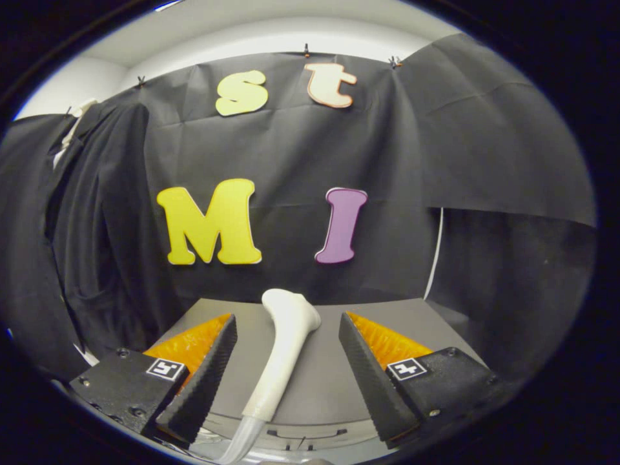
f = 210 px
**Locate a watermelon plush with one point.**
I can't answer that: there isn't a watermelon plush in the photo.

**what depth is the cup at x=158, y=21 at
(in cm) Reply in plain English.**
I don't see any cup in this image.

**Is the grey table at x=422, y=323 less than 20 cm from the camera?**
No.

